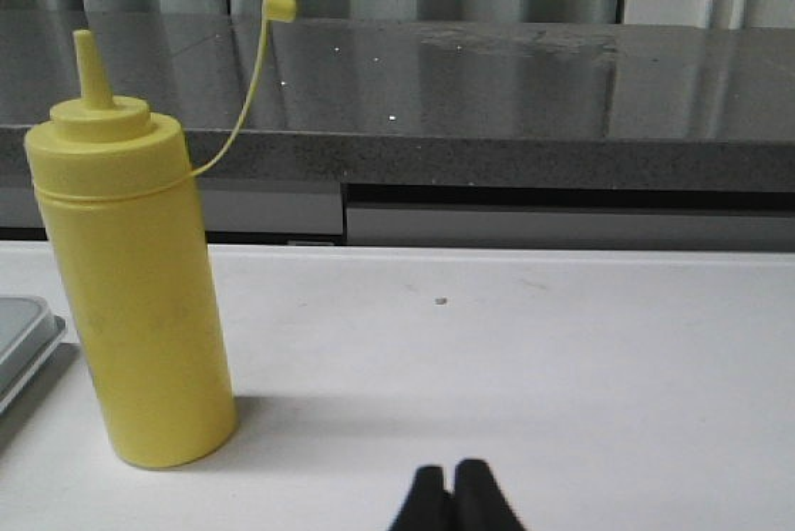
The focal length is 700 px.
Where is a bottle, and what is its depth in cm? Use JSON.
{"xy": [108, 160], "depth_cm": 27.1}
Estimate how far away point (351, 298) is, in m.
0.51
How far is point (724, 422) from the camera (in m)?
0.39
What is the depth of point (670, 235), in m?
0.58
